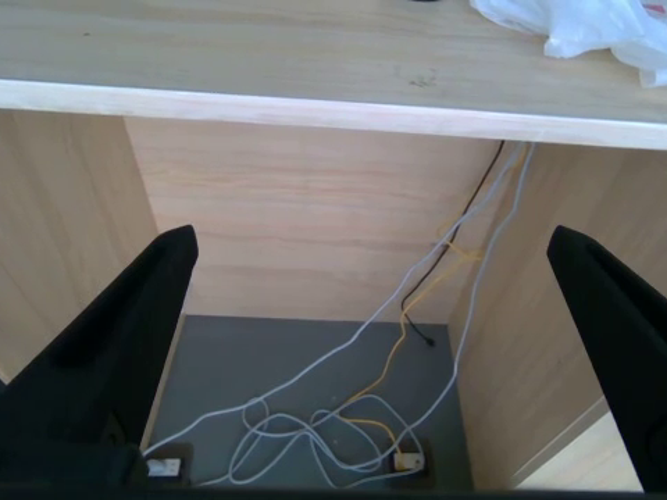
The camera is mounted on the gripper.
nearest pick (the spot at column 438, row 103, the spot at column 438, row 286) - The spot at column 438, row 103.
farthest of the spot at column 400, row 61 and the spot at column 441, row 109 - The spot at column 400, row 61.
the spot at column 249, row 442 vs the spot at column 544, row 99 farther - The spot at column 249, row 442.
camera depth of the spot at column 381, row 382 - 115.9 centimeters.
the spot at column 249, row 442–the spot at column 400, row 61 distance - 97.5 centimeters.
